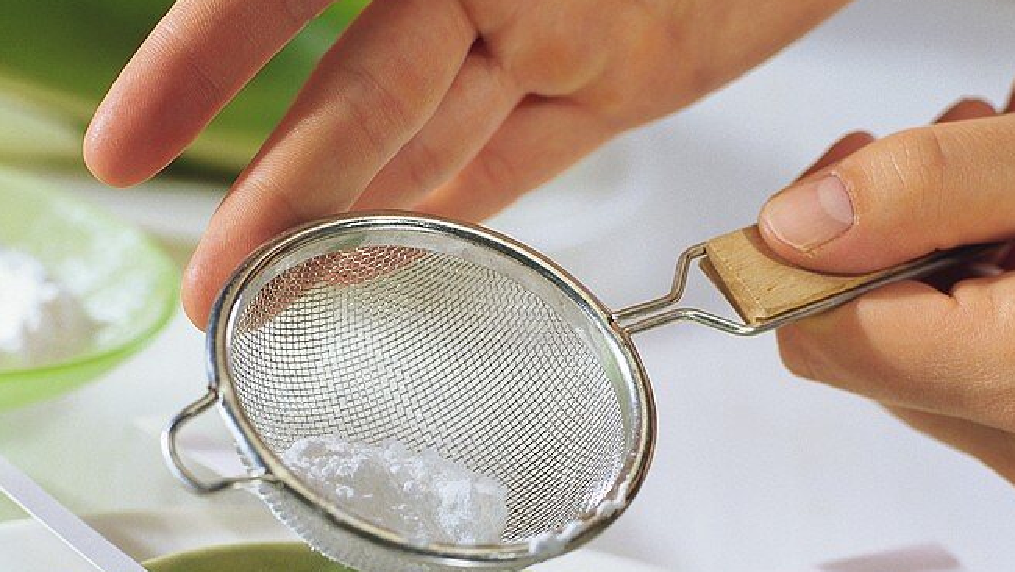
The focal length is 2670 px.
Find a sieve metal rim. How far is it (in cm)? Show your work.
Location: (367, 529)
Opposite edges: (213, 308), (648, 466)
Size in the image = sqrt((648 - 213)**2 + (466 - 308)**2) = 463 px
Real size ~ 8.4 cm
Depth = focal length * real size / size in the image = 2670 * 8.4 / 463 = 48.4 cm
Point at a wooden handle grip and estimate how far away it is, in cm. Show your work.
Location: (775, 277)
Opposite edges: (703, 269), (918, 269)
Size in the image = 918 - 703 = 215 px
Real size ~ 4.1 cm
Depth = focal length * real size / size in the image = 2670 * 4.1 / 215 = 50.9 cm
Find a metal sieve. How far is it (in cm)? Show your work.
Location: (459, 375)
Opposite edges: (170, 424), (961, 258)
Size in the image = sqrt((961 - 170)**2 + (424 - 258)**2) = 808 px
Real size ~ 15.7 cm
Depth = focal length * real size / size in the image = 2670 * 15.7 / 808 = 51.9 cm
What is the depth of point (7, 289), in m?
0.54
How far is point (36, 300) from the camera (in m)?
0.53
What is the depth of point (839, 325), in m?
0.52
